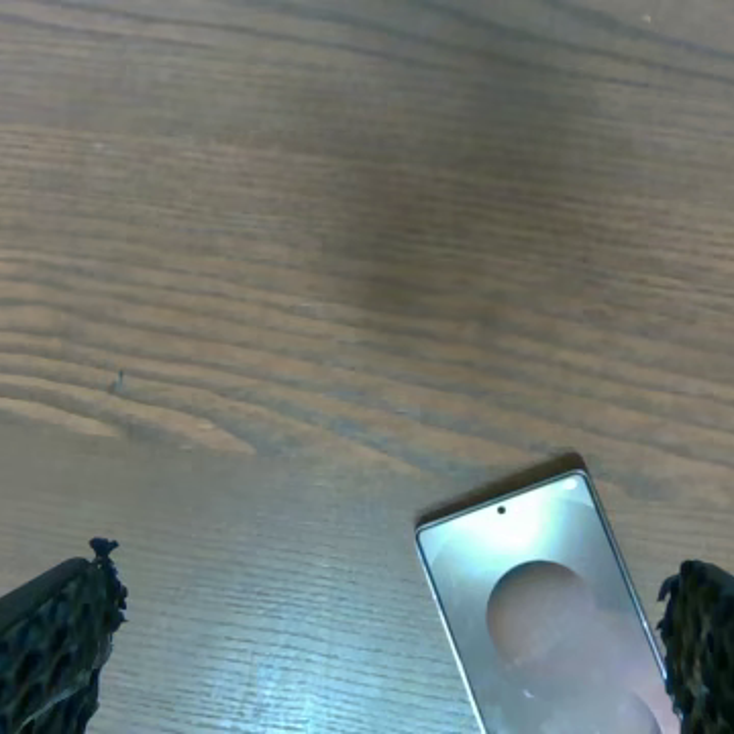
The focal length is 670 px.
Check the distance from my fingertips to the phone seen at (x=539, y=604). Report lengths in mm. Answer in a sentence.
The separation between the fingertips and the phone seen at (x=539, y=604) measures 197 millimeters.

